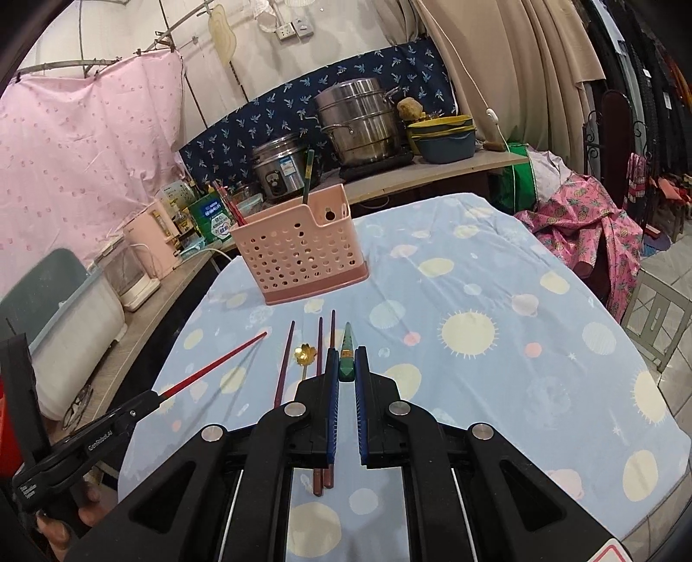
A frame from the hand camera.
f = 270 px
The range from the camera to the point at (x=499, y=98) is eight hundred twenty-five millimetres.
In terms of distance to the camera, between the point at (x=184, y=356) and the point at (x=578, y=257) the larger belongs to the point at (x=578, y=257).
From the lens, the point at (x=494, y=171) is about seven hundred eighty-seven millimetres away.
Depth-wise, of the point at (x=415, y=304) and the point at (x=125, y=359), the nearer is the point at (x=415, y=304).
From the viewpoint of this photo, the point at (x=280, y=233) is three hundred seventy-five millimetres away.
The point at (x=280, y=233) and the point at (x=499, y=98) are one thousand one hundred eighty-eight millimetres apart.
